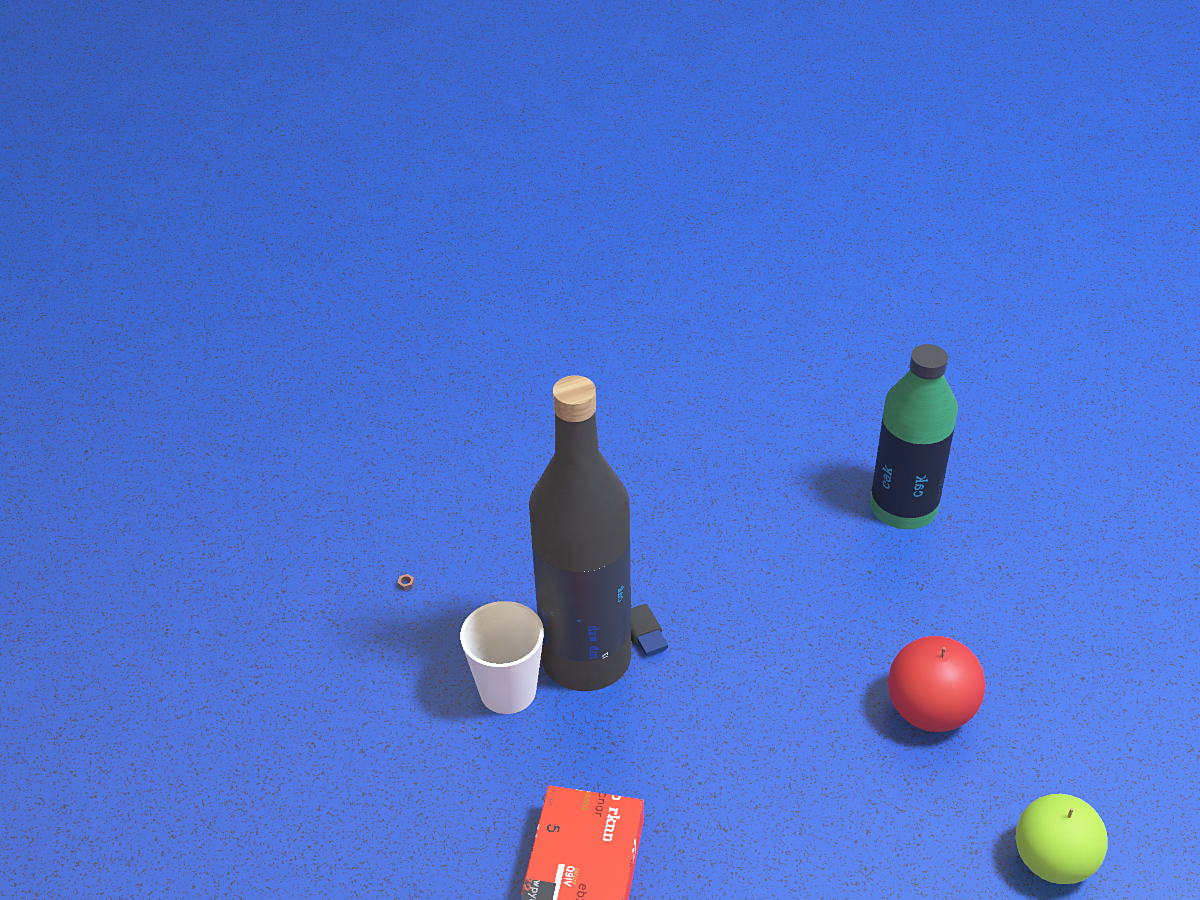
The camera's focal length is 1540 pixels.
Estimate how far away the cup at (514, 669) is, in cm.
124.1
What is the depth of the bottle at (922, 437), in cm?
128.3
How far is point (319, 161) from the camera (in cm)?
181.7
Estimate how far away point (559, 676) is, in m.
1.263
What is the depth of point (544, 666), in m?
1.278
